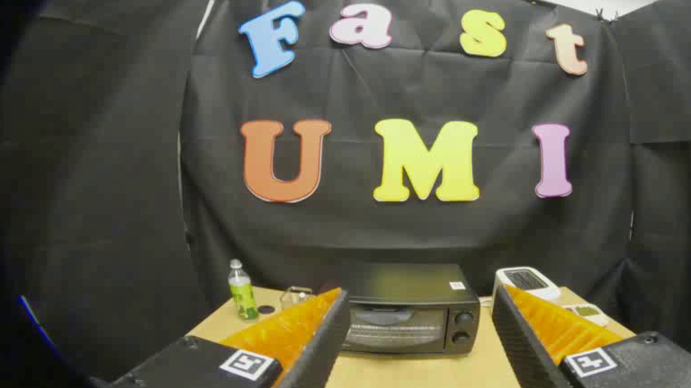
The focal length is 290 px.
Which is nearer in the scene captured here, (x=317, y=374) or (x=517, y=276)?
(x=317, y=374)

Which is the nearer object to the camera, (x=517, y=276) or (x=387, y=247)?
(x=517, y=276)

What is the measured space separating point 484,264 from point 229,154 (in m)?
0.984

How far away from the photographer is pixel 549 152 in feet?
2.762

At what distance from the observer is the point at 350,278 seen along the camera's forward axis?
65.3 cm

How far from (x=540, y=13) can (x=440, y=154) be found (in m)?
0.943

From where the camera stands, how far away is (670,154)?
55.8cm

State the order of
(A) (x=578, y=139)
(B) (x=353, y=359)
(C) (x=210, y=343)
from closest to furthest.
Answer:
(C) (x=210, y=343) < (B) (x=353, y=359) < (A) (x=578, y=139)

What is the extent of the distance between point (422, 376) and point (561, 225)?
799 mm

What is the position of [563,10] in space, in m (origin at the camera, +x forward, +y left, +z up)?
(0.833, -0.953, 1.025)

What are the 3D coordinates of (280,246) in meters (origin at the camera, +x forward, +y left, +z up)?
(0.968, 0.226, -0.200)

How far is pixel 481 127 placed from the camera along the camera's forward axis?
3.015 feet

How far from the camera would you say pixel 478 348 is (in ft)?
1.844

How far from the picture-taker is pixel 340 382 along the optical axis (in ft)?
1.635

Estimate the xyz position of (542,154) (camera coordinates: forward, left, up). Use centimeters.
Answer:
(84.9, -67.3, 16.0)

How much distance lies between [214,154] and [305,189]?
0.380 metres

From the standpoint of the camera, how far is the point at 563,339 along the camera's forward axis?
0.235ft

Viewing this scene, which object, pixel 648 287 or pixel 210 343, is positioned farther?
pixel 648 287

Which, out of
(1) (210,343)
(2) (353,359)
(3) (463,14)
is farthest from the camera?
(3) (463,14)

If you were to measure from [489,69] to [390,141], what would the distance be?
0.501 m

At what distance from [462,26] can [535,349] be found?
1.240 metres

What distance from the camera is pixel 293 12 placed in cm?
98.5

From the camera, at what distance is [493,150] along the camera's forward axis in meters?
0.901
